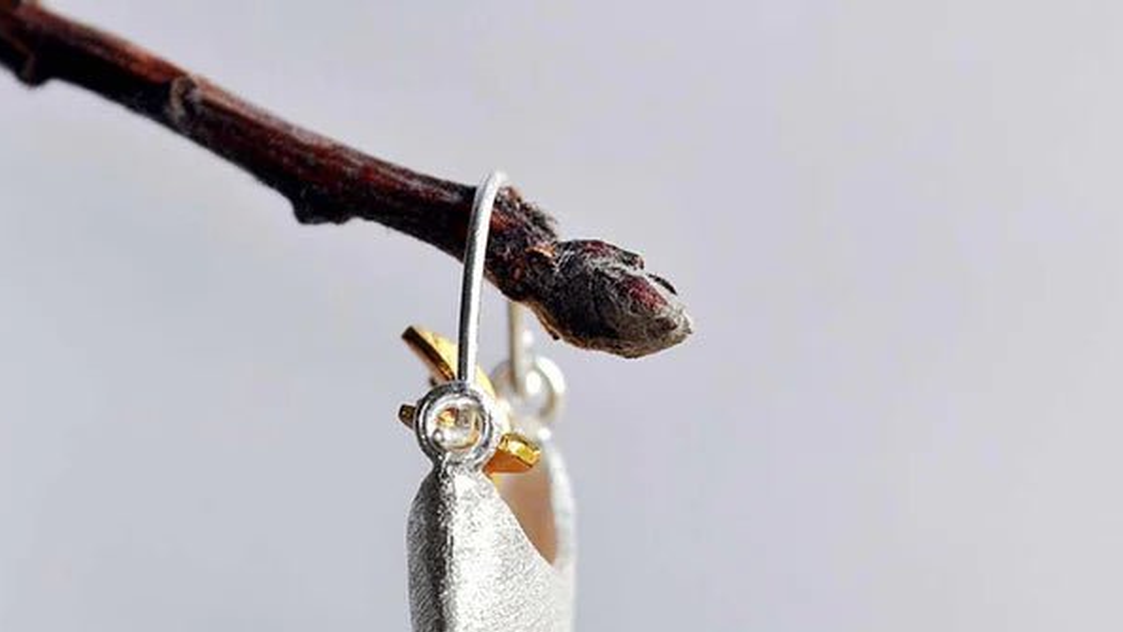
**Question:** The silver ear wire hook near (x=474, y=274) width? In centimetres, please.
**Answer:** ~0.1 centimetres

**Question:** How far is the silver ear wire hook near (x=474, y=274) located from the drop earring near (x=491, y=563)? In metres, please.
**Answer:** ~0.016 metres

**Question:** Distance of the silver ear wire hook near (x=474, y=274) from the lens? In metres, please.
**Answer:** ~0.147 metres

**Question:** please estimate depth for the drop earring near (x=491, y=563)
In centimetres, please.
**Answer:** ~15.4 centimetres

